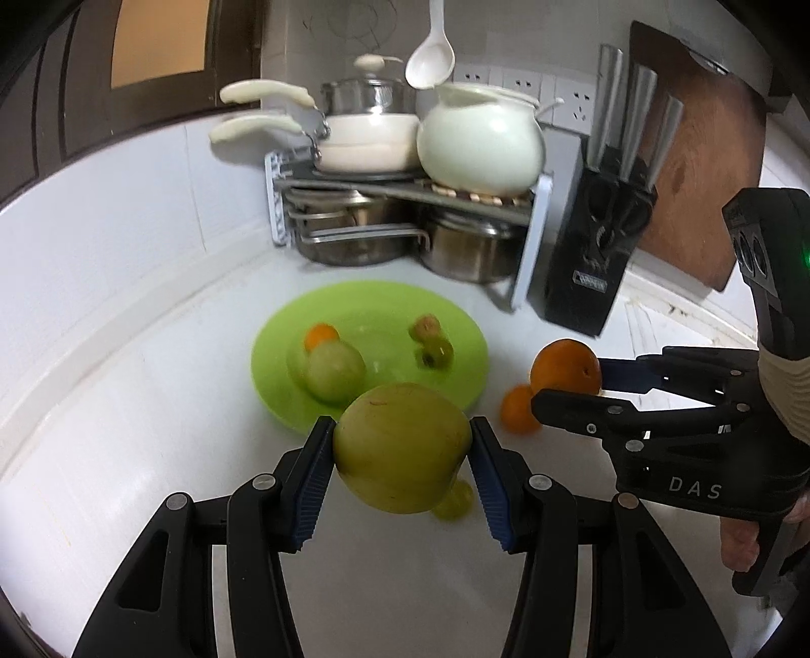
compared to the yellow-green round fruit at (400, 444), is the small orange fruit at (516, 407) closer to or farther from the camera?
farther
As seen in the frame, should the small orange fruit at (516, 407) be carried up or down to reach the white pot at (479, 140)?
up
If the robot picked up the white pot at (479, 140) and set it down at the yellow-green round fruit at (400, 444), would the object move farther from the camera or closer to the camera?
closer
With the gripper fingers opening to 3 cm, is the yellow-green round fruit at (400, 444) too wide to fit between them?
yep
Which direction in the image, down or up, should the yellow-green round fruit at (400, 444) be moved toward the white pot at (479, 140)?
up
